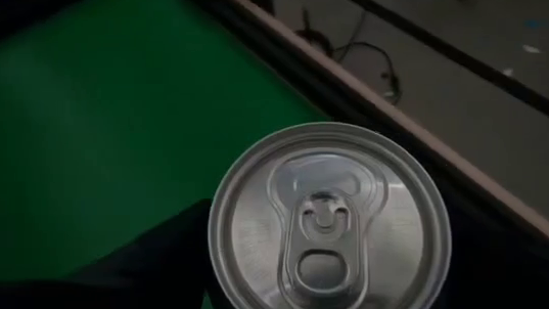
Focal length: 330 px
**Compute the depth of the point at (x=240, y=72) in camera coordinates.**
Around 28.3 centimeters.

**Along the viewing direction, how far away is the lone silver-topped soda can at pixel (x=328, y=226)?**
Around 7.8 centimeters.

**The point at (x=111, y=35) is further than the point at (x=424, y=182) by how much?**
Around 25.0 centimeters.

